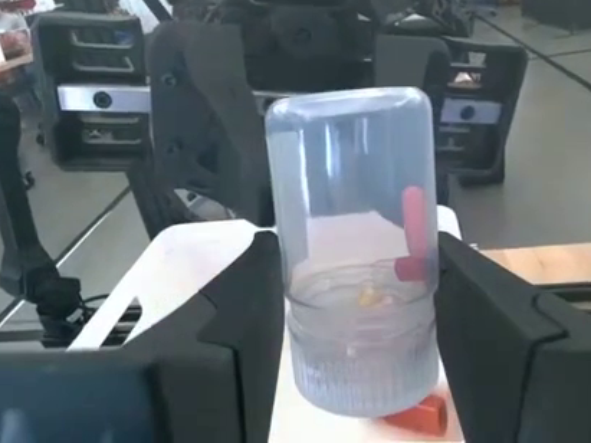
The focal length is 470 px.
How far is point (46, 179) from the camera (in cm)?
403.5
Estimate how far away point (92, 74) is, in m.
0.171
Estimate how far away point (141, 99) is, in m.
0.173
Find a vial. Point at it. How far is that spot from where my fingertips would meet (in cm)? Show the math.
Where the fingertips would meet: pixel (355, 260), depth ~ 10.9 cm
Vial: pixel (354, 242), depth ~ 9.1 cm
Ahead = object depth - fingertip depth = 9.1 - 10.9 = -1.8 cm
Right of the fingertips ~ -0.2 cm
Down from the fingertips ~ -0.7 cm
Straight-line distance = sqrt(ahead**2 + right**2 + down**2) = sqrt((-1.8)**2 + (-0.2)**2 + (-0.7)**2) = 1.9 cm
